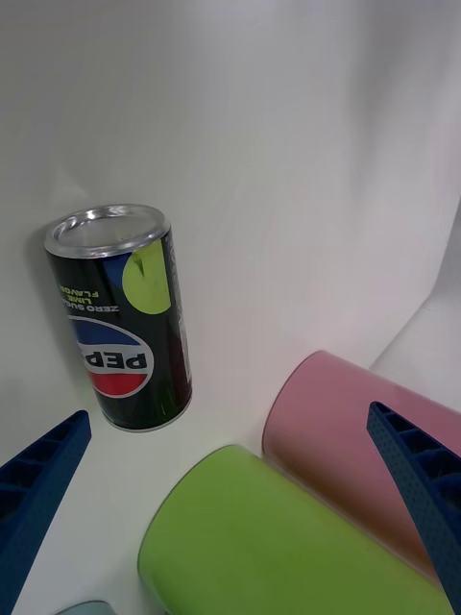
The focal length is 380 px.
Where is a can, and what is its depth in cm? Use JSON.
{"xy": [119, 284], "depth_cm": 14.6}
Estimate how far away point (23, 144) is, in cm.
14.7
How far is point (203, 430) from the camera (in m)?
0.328
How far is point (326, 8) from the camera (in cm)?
24.7
